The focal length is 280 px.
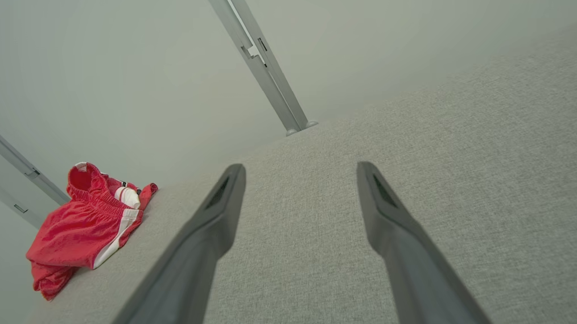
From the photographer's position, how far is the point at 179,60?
2.440 ft

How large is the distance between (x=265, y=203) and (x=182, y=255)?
0.277m

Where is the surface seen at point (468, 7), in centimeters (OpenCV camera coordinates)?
(39.2, -33.6, 58.3)

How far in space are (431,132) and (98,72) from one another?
888 mm

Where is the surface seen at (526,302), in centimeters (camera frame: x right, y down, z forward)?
(13.8, 8.2, 16.0)

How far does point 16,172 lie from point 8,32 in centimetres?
53.6

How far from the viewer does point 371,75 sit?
27.44 inches

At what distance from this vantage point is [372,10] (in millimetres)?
613

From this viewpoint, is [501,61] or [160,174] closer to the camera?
[501,61]

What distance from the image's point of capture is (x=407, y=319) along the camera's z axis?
0.066 metres

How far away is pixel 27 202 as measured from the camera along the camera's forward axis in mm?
1016

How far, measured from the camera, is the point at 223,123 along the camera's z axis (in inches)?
33.09

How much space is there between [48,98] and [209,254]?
110.8 cm

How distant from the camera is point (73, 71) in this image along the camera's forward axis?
0.803 m

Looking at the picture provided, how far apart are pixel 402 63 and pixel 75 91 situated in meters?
0.946

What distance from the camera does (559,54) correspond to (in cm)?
31.2

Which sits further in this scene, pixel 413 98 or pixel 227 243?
pixel 413 98

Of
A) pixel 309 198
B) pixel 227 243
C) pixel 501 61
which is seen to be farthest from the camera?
pixel 501 61

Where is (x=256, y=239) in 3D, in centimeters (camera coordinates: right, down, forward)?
(-3.3, 8.3, 30.5)

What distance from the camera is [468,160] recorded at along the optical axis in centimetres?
25.2

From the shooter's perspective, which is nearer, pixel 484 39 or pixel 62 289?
pixel 62 289

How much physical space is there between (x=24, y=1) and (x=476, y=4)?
44.05 inches

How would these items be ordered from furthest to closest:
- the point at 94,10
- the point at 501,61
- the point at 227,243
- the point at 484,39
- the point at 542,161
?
1. the point at 94,10
2. the point at 484,39
3. the point at 501,61
4. the point at 542,161
5. the point at 227,243
